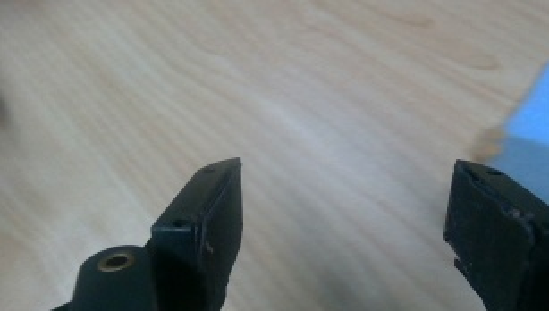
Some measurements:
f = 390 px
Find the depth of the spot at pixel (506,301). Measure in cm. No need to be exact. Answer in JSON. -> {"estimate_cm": 7}
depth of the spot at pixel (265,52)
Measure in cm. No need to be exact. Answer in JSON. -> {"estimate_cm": 21}
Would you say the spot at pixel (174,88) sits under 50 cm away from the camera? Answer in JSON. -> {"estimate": true}
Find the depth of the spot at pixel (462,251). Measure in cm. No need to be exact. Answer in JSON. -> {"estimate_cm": 9}
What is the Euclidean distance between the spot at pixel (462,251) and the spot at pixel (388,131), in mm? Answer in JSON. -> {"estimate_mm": 91}
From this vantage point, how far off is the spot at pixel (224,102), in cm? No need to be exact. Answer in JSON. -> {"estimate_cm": 19}
